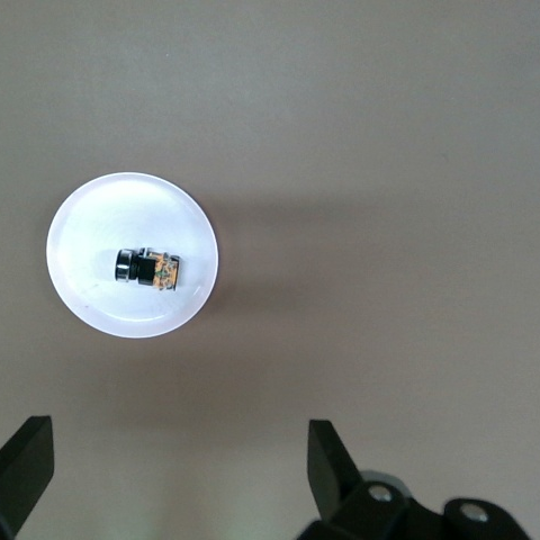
What's the image-vertical offset of the small round white plate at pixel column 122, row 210 from the gripper's line in the wrist camera? (Unit: m) Use signs: + is up.
Answer:
0.089
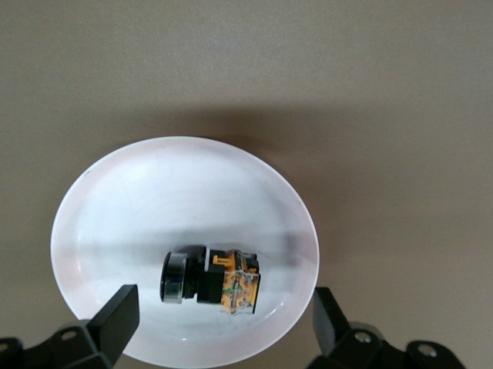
What's the image-vertical offset of the small round white plate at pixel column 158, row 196 from the gripper's line in the wrist camera? (Unit: m) Count up as positive.
Answer:
0.047
